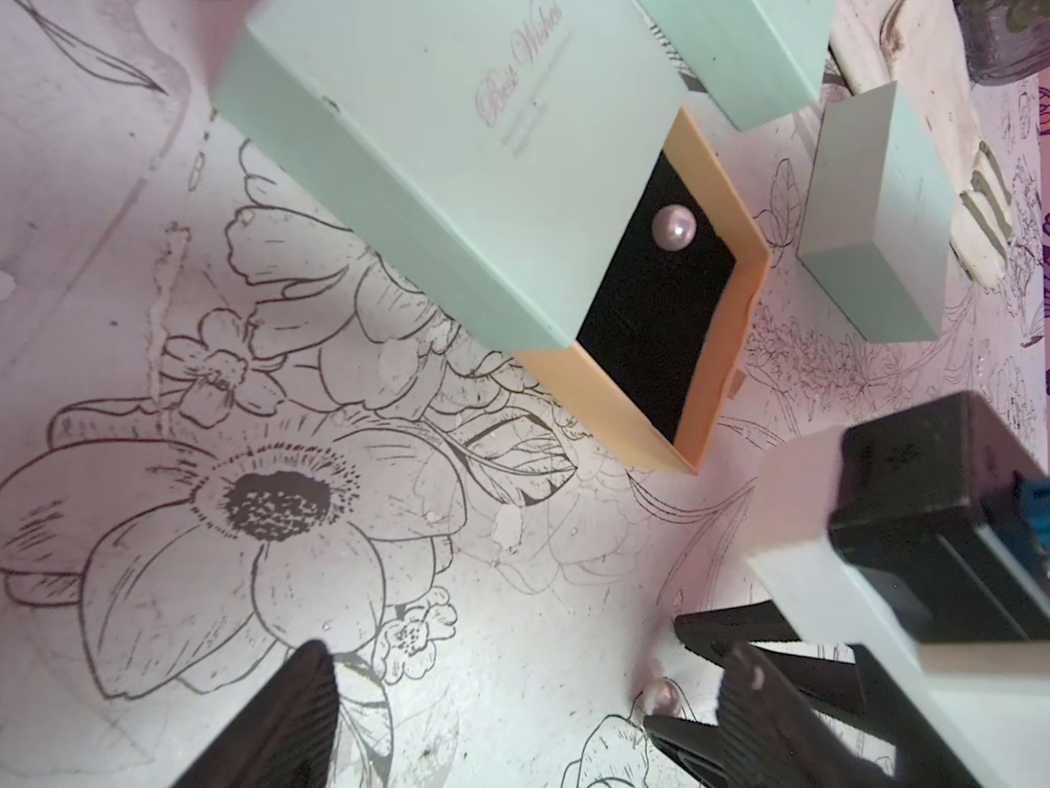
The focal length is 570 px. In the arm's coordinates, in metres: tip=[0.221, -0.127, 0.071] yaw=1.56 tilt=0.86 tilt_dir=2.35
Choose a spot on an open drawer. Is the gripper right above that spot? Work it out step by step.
Open drawer: at (604, 410)
Going straight down, the gripper lands at: (370, 585)
Error right in the image: about 0.060 m
Error up in the image: about 0.042 m
Image right, in the arm's axes = (cos(yaw), sin(yaw)) = (cos(1.56), sin(1.56)) = (0.011, 1.000)
Image up, in the arm's axes = (-sin(yaw), cos(yaw)) = (-1.000, 0.011)
Move = error right * image right + error up * image up = 0.060 * (0.011, 1.000) + 0.042 * (-1.000, 0.011) = (-0.041, 0.060) m
Target = tip + move = (0.221, -0.127) + (-0.041, 0.060) = (0.180, -0.067) m
Distance to move = sqrt((-0.041)^2 + 0.060^2) = 0.073 m
Lined up (within 0.02 m)? 0.073 >= 0.02, so no
